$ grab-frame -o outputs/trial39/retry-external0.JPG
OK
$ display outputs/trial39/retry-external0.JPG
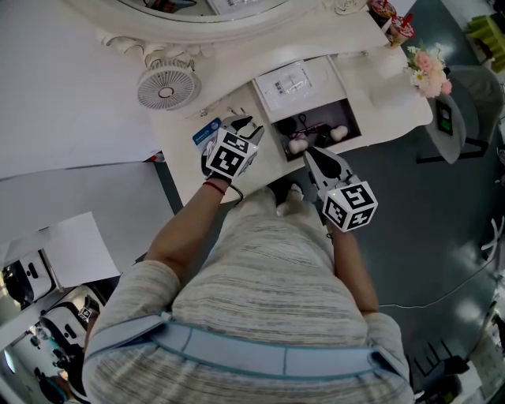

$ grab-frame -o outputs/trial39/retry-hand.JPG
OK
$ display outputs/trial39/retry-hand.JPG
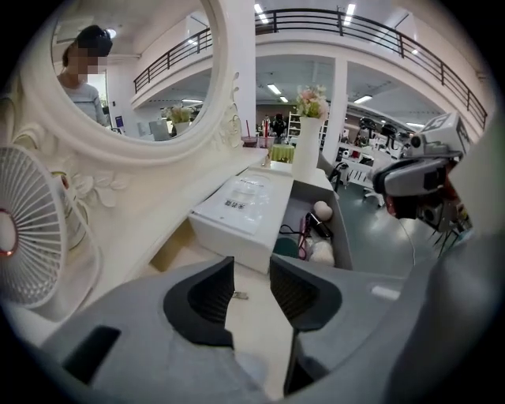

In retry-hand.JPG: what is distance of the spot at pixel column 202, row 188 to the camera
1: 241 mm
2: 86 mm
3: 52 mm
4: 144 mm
1
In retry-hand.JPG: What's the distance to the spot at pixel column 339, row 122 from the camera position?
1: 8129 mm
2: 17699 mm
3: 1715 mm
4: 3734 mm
3
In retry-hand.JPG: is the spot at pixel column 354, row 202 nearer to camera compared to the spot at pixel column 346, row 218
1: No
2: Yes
1
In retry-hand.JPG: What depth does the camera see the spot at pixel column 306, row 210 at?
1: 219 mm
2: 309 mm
2
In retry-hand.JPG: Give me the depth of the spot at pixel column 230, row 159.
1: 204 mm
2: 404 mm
2
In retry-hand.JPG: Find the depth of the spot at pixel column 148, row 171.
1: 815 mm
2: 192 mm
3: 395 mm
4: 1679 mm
2
